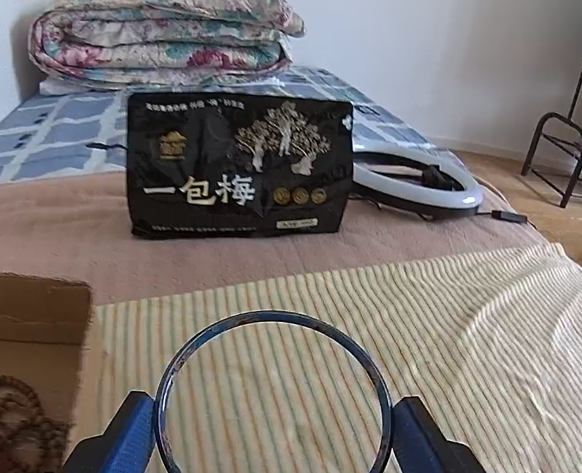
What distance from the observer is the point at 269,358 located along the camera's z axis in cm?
30.8

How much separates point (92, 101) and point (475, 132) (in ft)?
5.974

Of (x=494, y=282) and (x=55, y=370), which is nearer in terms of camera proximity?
(x=55, y=370)

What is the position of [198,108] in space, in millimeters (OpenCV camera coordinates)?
(-90, -129, 397)

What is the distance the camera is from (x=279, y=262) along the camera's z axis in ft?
1.376

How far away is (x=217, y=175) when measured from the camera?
41.9cm

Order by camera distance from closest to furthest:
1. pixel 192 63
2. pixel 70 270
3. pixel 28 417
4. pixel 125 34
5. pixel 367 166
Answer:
1. pixel 28 417
2. pixel 70 270
3. pixel 367 166
4. pixel 125 34
5. pixel 192 63

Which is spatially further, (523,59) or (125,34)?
(523,59)

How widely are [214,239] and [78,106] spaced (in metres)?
0.694

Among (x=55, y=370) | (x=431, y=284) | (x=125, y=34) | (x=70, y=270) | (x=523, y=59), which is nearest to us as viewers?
(x=55, y=370)

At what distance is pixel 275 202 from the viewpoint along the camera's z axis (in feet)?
1.443

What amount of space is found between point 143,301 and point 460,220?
1.440 feet

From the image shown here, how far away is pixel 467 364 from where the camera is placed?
1.068 ft

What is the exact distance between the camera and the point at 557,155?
6.826 ft

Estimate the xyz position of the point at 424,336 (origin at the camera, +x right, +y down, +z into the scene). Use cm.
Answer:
(11.9, 8.5, 34.9)

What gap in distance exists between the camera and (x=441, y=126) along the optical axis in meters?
1.946

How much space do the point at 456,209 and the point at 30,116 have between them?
3.008ft

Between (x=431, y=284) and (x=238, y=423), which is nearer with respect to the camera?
(x=238, y=423)

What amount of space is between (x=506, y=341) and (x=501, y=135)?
2052 mm

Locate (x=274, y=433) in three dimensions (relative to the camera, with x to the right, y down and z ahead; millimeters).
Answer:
(-10, 128, 253)

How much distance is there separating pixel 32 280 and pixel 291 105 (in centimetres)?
29.3

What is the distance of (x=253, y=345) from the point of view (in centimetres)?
31.6

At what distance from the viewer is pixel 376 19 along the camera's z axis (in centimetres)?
157.7
